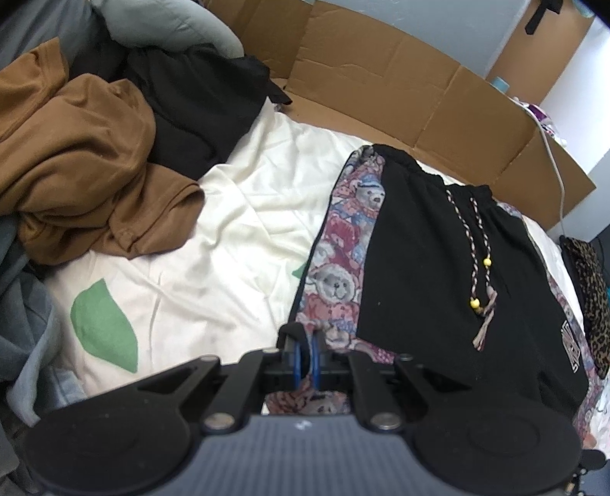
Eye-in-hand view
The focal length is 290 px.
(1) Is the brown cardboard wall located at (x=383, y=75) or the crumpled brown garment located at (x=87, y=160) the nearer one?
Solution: the crumpled brown garment
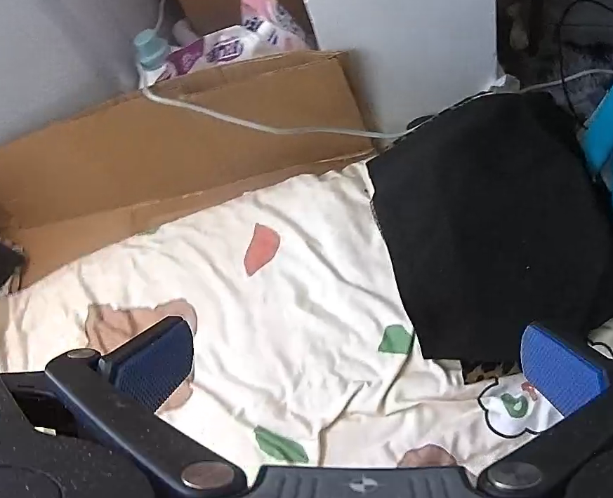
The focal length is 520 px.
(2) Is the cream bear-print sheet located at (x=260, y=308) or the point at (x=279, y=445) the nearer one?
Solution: the point at (x=279, y=445)
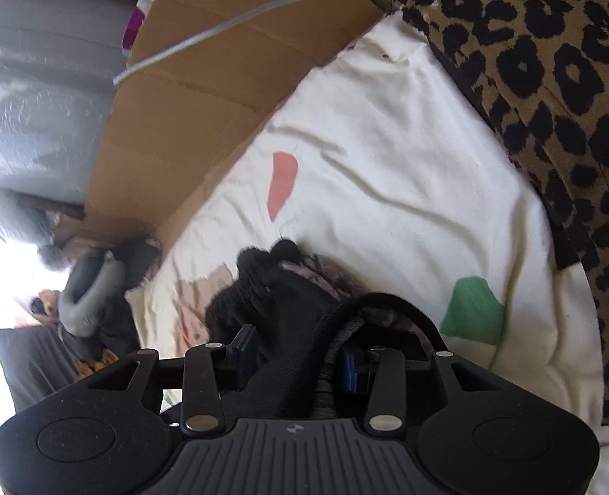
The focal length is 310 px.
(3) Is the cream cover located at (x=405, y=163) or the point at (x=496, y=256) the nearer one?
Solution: the point at (x=496, y=256)
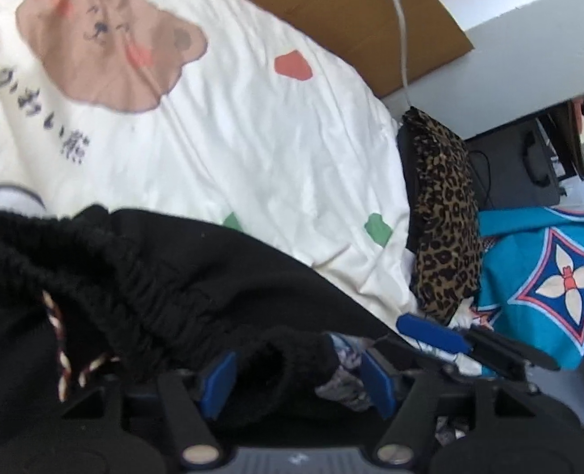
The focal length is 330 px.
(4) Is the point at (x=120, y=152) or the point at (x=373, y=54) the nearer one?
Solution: the point at (x=120, y=152)
